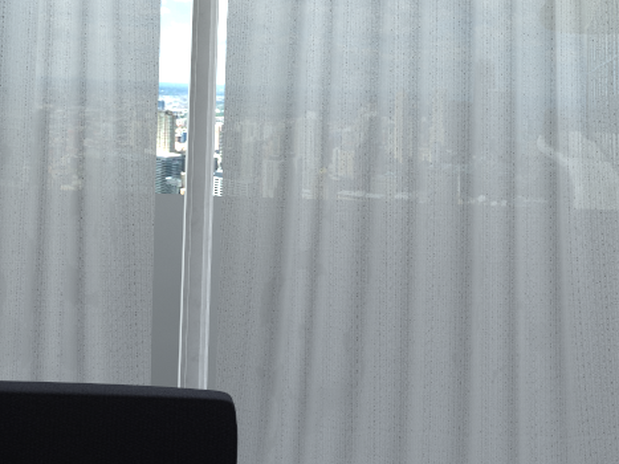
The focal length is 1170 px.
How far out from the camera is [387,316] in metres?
3.28

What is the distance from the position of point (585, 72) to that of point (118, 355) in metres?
1.52

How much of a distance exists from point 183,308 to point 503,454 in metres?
0.95

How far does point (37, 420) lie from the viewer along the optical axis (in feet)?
8.33

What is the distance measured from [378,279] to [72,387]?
101 cm

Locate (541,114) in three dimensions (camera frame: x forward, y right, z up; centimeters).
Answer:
(332, 64, 33)

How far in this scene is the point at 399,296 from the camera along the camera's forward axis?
3.27 m

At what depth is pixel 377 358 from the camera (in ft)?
10.8

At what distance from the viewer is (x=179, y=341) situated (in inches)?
131

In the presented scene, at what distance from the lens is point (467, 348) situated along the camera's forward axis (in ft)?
10.7

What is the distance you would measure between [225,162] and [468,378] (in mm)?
874

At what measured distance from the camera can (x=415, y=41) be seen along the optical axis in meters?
3.28

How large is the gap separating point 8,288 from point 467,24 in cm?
146

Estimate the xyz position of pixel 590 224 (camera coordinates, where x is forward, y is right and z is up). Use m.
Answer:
(3.35, 0.77, 0.02)

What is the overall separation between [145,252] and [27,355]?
0.43 metres

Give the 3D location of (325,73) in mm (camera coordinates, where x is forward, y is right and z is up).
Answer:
(3240, 44, 438)

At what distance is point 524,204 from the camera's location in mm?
3357

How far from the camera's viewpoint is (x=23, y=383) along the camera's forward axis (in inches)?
103
